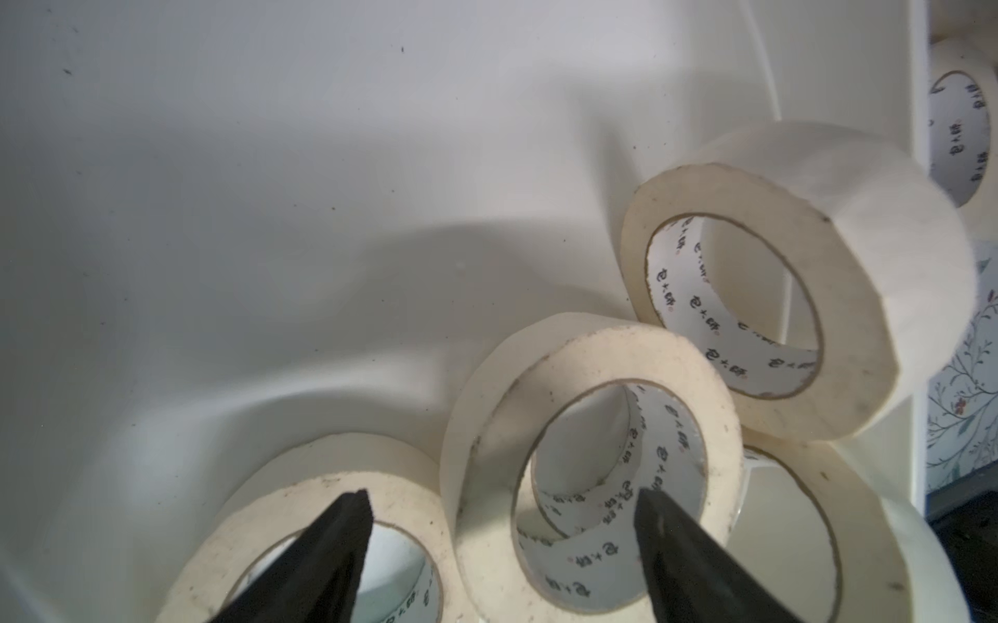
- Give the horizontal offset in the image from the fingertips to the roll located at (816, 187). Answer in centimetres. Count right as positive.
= +9.0
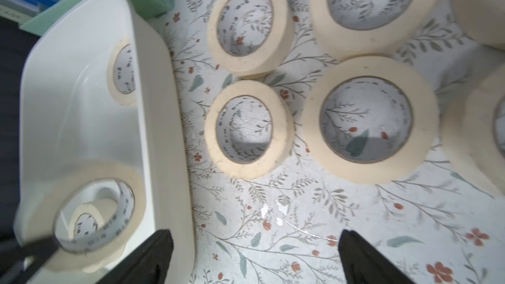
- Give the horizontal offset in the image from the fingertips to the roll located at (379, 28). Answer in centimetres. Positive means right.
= +11.8
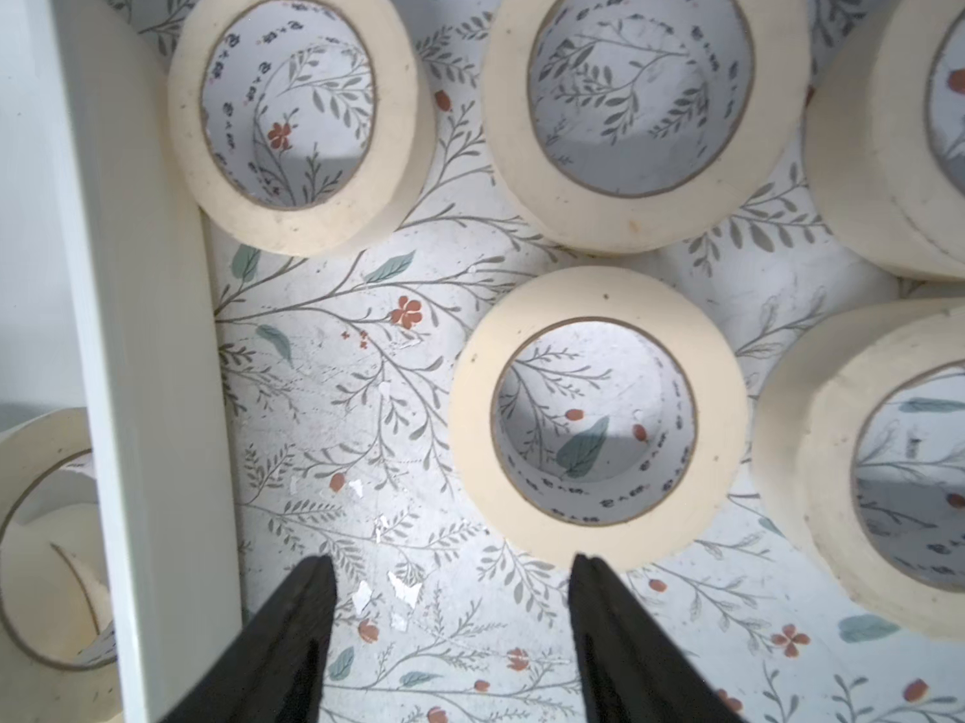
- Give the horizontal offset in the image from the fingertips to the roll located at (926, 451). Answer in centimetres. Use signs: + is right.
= +20.4
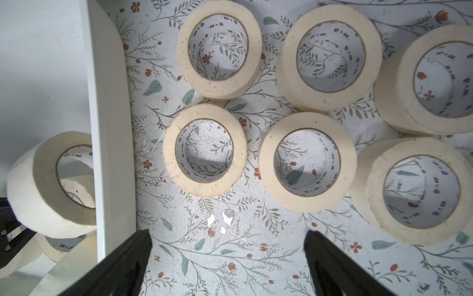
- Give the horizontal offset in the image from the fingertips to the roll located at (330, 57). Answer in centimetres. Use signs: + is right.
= +14.3
